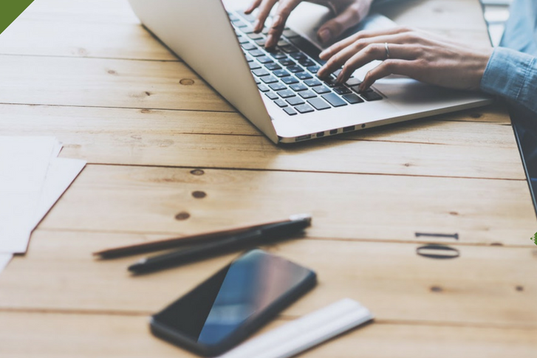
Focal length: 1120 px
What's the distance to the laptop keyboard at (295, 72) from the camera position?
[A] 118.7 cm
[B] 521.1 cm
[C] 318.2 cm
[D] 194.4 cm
[A]
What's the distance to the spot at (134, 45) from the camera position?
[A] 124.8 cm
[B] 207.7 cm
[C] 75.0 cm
[A]
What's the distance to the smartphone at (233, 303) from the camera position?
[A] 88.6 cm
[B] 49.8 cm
[A]
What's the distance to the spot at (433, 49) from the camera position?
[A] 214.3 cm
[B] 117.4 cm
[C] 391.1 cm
[B]
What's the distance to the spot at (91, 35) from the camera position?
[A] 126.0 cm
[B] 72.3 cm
[A]
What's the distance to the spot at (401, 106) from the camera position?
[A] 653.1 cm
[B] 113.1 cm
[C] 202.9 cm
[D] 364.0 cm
[B]
